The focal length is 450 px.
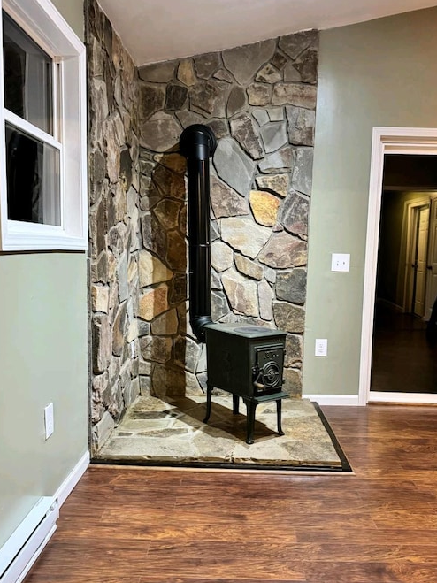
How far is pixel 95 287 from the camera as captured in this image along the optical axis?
2267 millimetres

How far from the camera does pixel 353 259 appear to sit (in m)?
3.15

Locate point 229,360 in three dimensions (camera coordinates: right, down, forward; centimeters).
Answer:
(6, 39, 258)

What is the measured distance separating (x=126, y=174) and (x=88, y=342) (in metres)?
1.10

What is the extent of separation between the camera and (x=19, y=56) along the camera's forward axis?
173cm

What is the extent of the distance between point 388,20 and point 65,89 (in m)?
2.20

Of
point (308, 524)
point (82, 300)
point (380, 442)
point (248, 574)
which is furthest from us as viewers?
point (380, 442)

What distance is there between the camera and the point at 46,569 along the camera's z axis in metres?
1.55

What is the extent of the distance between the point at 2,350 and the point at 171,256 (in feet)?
5.93

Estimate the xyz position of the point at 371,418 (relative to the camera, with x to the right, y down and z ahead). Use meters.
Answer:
(1.04, 0.86, 3.02)

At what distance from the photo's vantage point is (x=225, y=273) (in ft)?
10.4

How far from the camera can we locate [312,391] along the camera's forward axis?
324 centimetres

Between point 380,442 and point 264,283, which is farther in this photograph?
point 264,283

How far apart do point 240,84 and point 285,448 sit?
7.59 feet

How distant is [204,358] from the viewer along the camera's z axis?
319 centimetres

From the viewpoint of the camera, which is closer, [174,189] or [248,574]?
[248,574]

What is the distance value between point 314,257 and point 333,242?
0.17 metres

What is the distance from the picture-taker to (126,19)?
5.13 feet

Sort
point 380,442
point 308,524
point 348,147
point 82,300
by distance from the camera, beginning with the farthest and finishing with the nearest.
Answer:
1. point 348,147
2. point 380,442
3. point 82,300
4. point 308,524

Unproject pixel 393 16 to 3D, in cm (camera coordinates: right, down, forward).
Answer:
(114, -178, 293)

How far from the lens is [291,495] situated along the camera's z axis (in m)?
2.02

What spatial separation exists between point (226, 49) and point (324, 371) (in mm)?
2269

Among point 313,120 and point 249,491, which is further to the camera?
point 313,120
